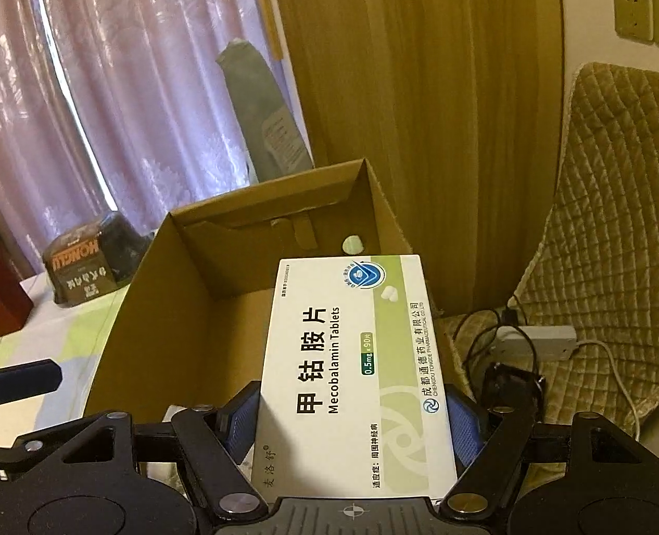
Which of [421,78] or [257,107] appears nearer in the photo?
[257,107]

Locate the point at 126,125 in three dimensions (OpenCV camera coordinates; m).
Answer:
(-0.780, -0.555, 1.280)

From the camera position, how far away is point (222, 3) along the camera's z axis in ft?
3.515

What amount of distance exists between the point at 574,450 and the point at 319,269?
12.6cm

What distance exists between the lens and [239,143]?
1.389 meters

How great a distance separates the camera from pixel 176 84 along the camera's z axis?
4.042ft

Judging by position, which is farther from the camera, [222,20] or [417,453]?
[222,20]

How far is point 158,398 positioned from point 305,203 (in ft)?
0.737

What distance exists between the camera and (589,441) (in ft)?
0.207

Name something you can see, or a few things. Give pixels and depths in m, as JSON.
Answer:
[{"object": "power strip", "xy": [542, 341], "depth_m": 0.608}, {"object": "open cardboard box", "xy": [188, 313], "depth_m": 0.370}, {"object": "quilted chair", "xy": [656, 250], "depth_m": 0.394}]

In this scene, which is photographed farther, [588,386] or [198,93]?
[198,93]

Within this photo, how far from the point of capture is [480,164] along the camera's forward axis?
68.0cm

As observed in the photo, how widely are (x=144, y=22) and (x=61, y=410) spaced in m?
1.305

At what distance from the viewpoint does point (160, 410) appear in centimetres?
26.8

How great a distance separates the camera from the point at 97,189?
4.470ft

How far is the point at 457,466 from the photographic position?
4.07 inches

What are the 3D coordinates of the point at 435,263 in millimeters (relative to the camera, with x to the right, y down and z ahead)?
(222, -10, 800)

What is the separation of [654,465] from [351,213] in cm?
36.0
